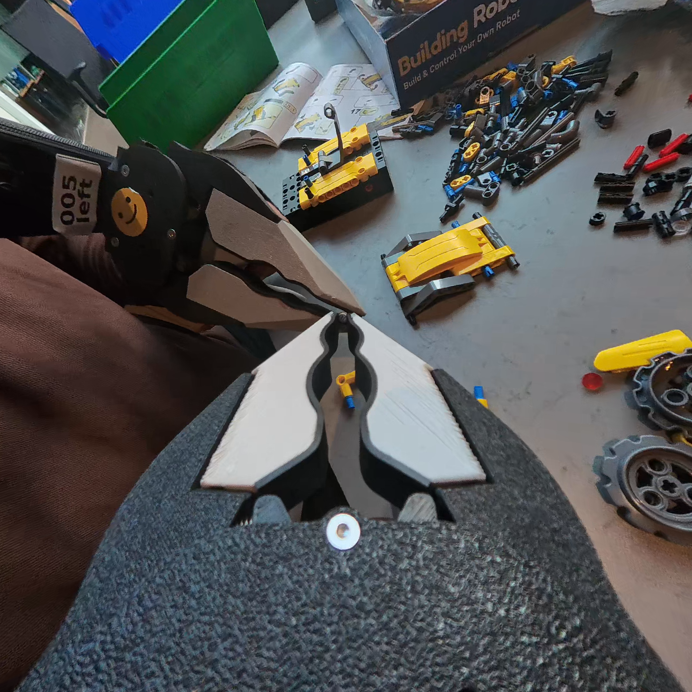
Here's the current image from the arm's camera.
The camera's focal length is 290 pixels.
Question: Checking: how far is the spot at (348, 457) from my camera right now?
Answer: about 18.7 cm

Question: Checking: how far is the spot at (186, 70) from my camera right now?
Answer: about 43.7 cm

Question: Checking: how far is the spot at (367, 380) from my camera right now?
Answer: about 10.1 cm

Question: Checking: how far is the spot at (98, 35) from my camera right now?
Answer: about 58.2 cm

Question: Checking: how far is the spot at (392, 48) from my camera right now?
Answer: about 25.7 cm

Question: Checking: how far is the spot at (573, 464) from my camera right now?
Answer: about 14.1 cm

